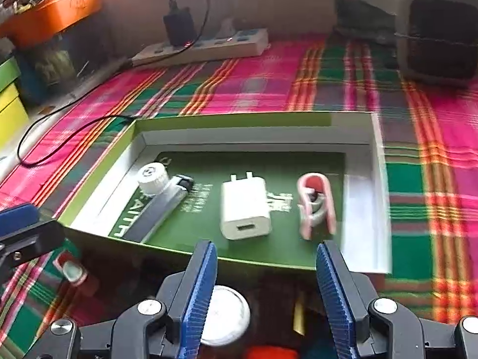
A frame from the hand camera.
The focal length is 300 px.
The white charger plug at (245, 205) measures 3 cm across.
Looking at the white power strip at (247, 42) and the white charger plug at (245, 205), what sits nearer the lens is the white charger plug.
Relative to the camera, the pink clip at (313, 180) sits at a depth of 22 cm.
